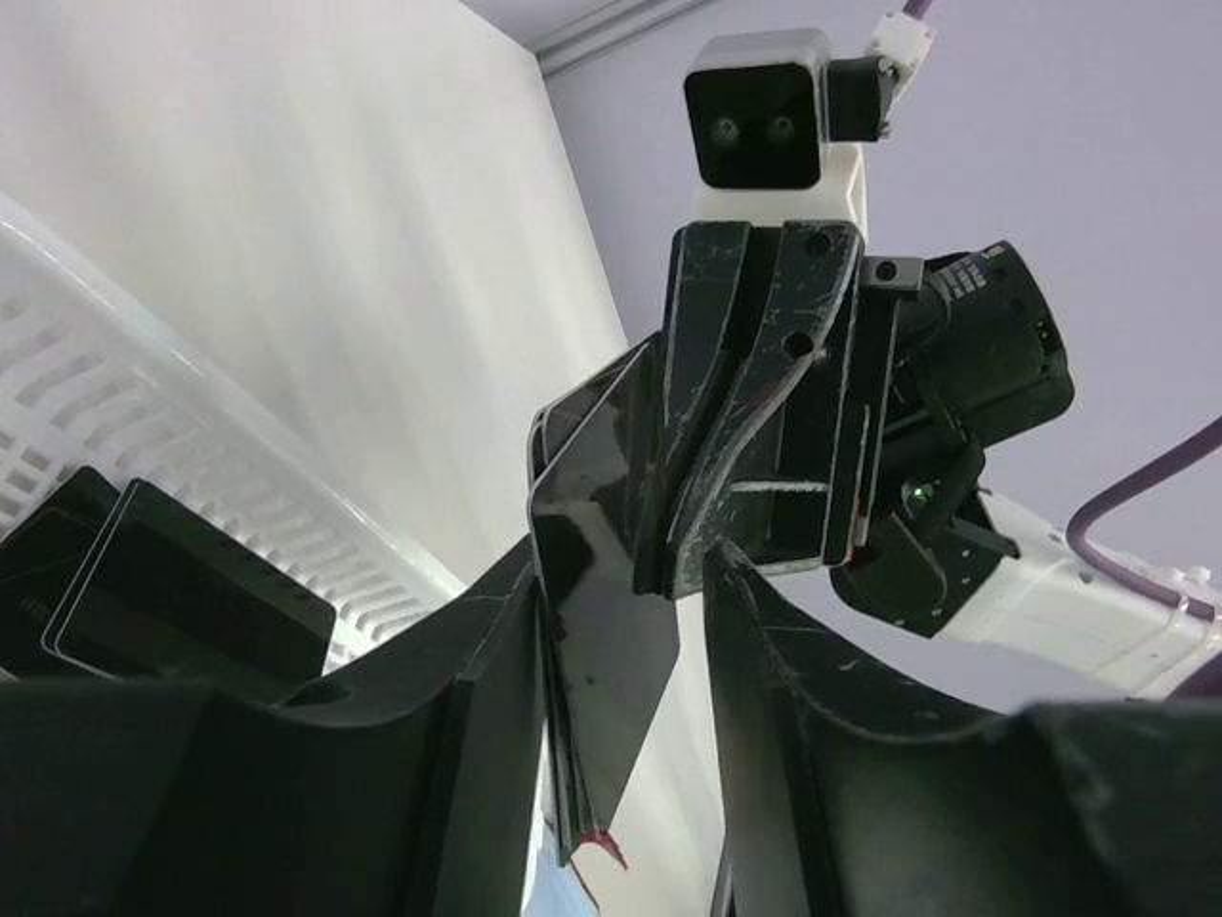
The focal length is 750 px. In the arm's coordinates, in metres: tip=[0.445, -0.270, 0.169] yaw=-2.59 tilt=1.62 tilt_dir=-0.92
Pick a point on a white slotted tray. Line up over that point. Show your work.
White slotted tray: pixel (104, 390)
Spot straight below the gripper: (116, 708)
Gap right in the image ≈ -0.055 m
Gap up in the image ≈ 0.061 m
Image right, in the arm's axes = (cos(yaw), sin(yaw)) = (cos(-2.59), sin(-2.59)) = (-0.852, -0.524)
Image up, in the arm's axes = (-sin(yaw), cos(yaw)) = (0.524, -0.852)
Move = gap right · image right + gap up · image up = -0.055 · (-0.852, -0.524) + 0.061 · (0.524, -0.852) = (0.079, -0.023) m
New position = tip + move = (0.445, -0.270) + (0.079, -0.023) = (0.524, -0.293) m
Length of the move = √(0.079² + (-0.023)²) = 0.082 m
Lined up to begin with (within 0.02 m)? 0.082 ≥ 0.02, so no
